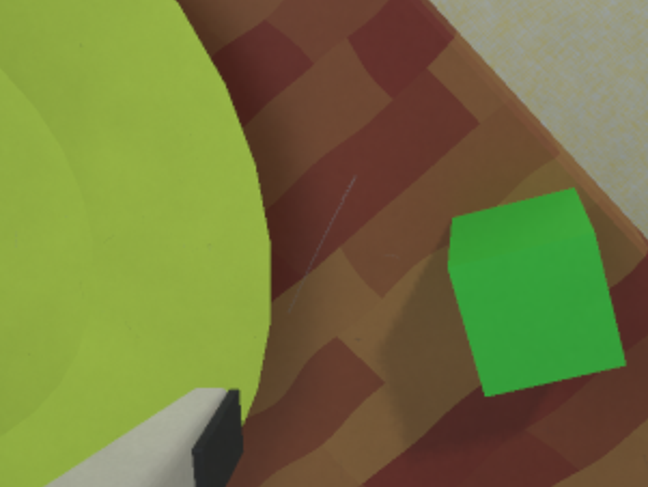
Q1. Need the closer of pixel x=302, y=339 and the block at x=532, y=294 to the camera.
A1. the block at x=532, y=294

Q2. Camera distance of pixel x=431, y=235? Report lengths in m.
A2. 0.220 m

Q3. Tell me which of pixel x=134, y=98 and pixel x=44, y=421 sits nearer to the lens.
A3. pixel x=134, y=98

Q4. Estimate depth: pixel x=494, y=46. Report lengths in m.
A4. 1.069 m

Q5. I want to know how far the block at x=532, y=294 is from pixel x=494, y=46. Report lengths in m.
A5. 0.964 m

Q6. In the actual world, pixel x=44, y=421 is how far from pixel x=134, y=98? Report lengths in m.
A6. 0.114 m

